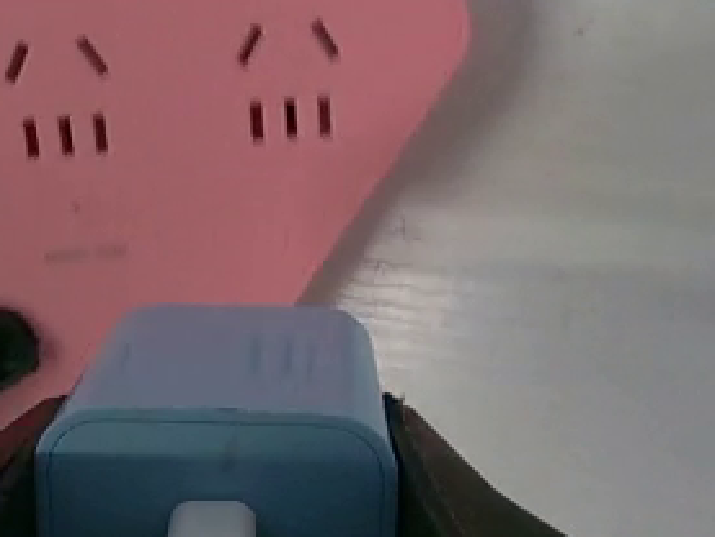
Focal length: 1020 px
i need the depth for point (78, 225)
0.190 m

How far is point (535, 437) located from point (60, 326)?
0.108 m

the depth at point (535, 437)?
0.232 m

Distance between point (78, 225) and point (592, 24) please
0.108 m

